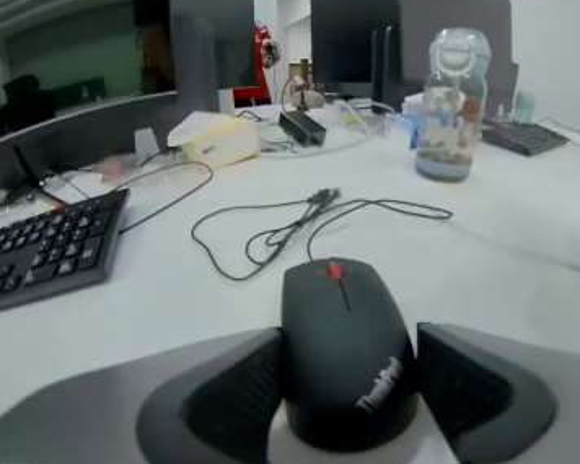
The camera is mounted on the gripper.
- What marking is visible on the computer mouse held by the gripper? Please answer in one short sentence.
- The mouse bears the word "ThinkPad" in light lettering.
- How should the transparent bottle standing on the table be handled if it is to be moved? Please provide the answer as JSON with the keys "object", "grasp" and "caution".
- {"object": "transparent bottle", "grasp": "Hold it around the body with a gentle but secure grip.", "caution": "Keep it upright and move it steadily, as it may contain liquid."}
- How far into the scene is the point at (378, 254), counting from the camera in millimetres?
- 171 millimeters
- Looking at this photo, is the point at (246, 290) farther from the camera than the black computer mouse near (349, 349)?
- yes
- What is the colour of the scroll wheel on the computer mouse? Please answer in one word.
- Red
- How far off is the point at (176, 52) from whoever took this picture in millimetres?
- 347 millimeters
